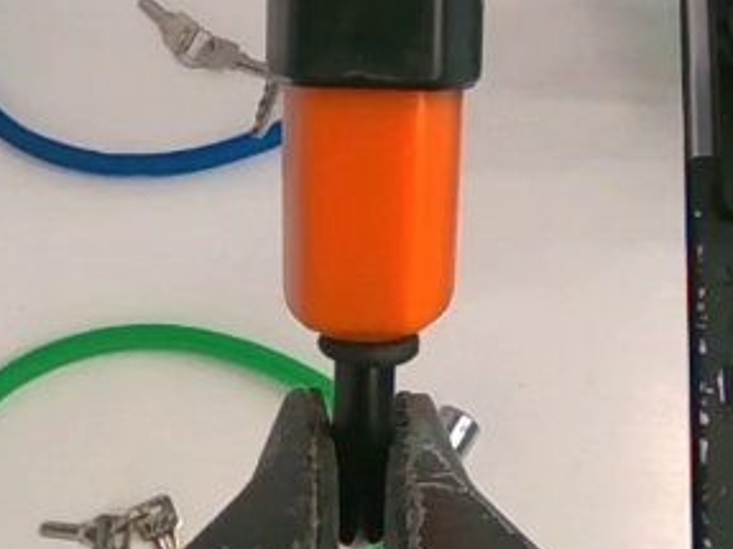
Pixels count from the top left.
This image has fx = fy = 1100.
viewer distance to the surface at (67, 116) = 56cm
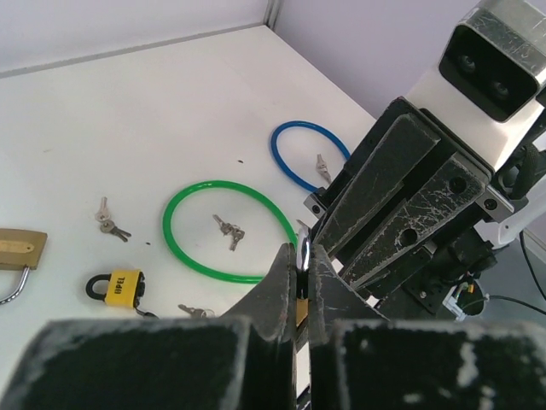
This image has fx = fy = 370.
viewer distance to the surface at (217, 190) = 64cm
